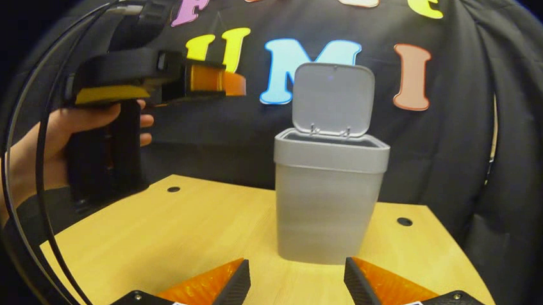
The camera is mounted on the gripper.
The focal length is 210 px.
Need to know how much deeper point (x=263, y=93) is than point (x=363, y=301).
Answer: About 26 inches.
At what distance from the camera does point (x=227, y=122) appear?
Answer: Around 31 inches.
How far off is point (x=295, y=27) from whoever took this picture?
Answer: I'd estimate 26 inches.
Camera-to-point (x=293, y=174) range?
Answer: 12 inches, roughly.
i need the depth for point (x=281, y=175)
Answer: Its depth is about 13 inches.
How far does point (x=227, y=122) sit from point (x=363, y=301)?
Answer: About 31 inches, straight-line.
